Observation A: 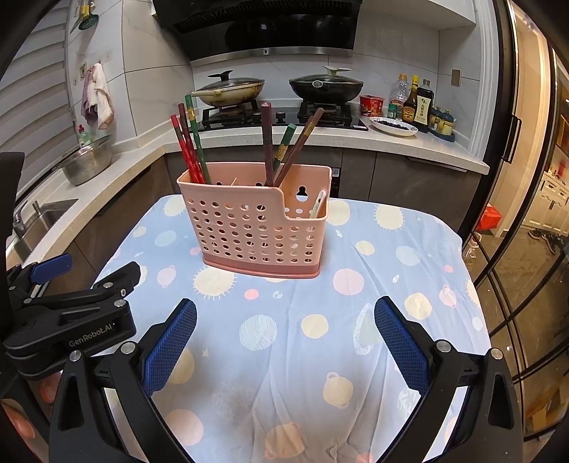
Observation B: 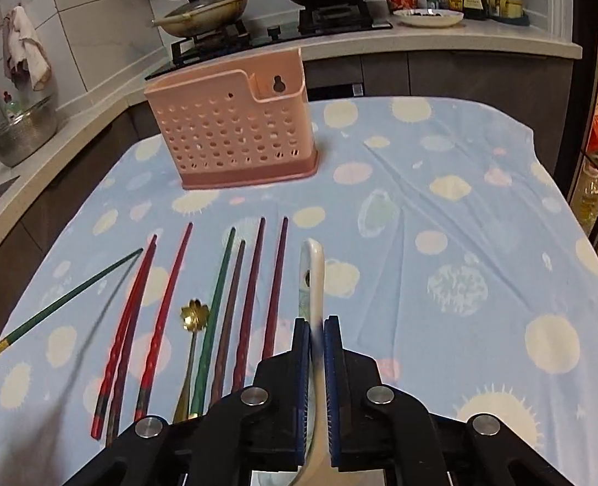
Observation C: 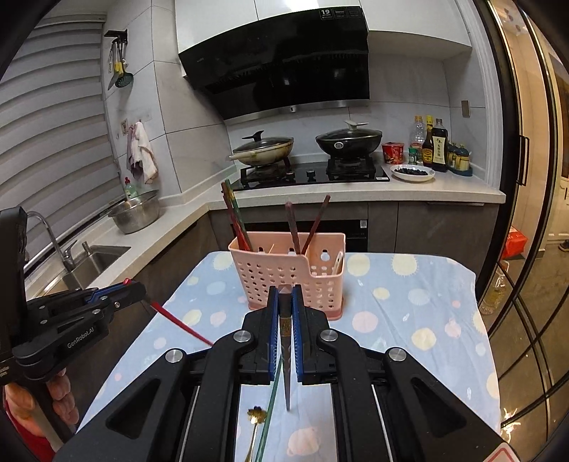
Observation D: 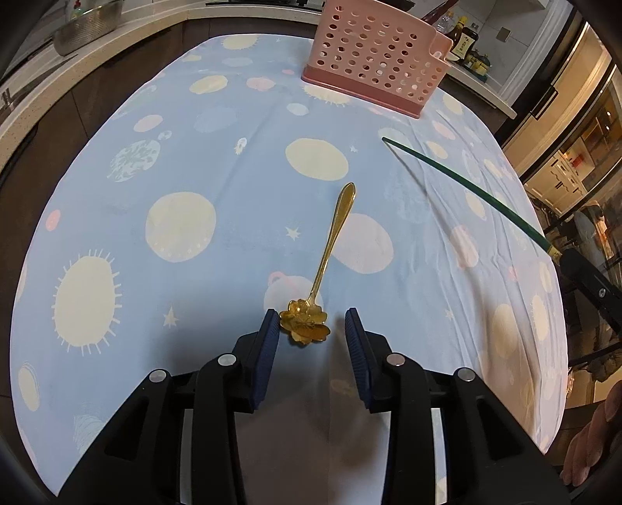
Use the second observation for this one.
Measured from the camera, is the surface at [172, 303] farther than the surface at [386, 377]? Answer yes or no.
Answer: Yes.
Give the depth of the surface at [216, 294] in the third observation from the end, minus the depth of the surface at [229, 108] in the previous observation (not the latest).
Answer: -84 cm.
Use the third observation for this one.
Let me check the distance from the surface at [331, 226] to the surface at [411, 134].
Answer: About 82 cm.
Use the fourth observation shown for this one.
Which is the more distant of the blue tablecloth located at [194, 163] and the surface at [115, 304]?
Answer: The blue tablecloth located at [194, 163].
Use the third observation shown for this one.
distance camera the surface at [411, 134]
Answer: About 104 cm.
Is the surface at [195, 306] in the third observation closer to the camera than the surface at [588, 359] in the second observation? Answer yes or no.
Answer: No.
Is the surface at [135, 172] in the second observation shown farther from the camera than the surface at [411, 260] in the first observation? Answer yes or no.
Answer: Yes.
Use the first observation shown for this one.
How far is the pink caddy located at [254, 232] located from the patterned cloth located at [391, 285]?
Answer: About 21 cm.
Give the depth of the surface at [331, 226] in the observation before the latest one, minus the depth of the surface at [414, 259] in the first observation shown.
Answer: 53 cm.
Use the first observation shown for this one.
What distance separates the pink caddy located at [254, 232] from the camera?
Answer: About 27 cm.
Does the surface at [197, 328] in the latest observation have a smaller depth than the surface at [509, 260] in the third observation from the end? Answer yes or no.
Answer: Yes.
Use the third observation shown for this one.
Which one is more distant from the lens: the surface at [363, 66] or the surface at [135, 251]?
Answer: The surface at [363, 66].
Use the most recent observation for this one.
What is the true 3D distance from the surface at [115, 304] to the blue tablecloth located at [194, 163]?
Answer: About 12 cm.
